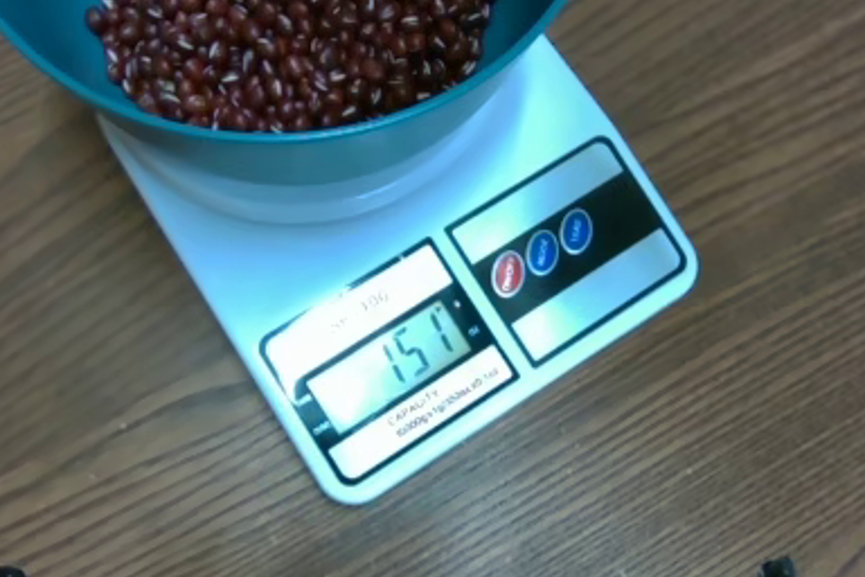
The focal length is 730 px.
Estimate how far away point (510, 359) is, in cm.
24.3
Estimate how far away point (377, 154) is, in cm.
19.2
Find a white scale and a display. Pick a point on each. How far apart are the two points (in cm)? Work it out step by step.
White scale: at (424, 285), depth ≈ 24.4 cm
Display: at (420, 348), depth ≈ 24.2 cm
Gap across the image ≈ 2.1 cm
Depth gap = 24.4 - 24.2 = 0.2 cm
Straight-line distance = sqrt(gap across the image^2 + depth gap^2) = sqrt(2.1^2 + 0.2^2) = 2.1 cm
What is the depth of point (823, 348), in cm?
26.5
